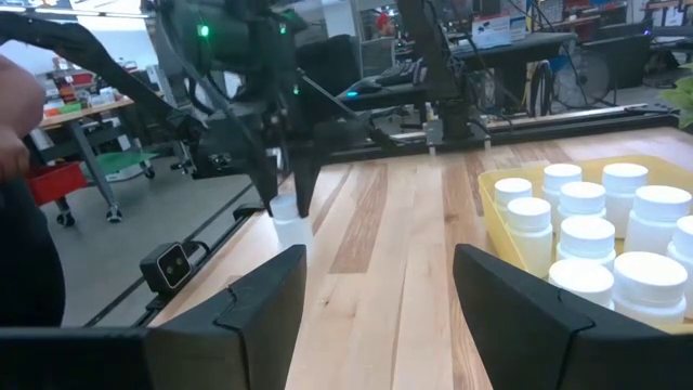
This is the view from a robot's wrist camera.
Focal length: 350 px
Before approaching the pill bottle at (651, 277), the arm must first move 17.5 cm to the right and 6.6 cm down.
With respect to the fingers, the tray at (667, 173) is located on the right.
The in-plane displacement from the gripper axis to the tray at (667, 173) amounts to 31.8 cm to the right and 4.8 cm down.
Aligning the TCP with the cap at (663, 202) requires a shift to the right.
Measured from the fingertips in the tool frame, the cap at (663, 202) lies 24.6 cm to the right, 4.8 cm down and 17.0 cm forward.
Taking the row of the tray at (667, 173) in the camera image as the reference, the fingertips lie below it.
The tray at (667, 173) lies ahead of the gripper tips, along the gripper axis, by 25.0 cm.
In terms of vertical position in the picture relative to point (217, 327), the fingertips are further up.
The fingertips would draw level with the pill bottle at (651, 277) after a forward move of 8.7 cm.
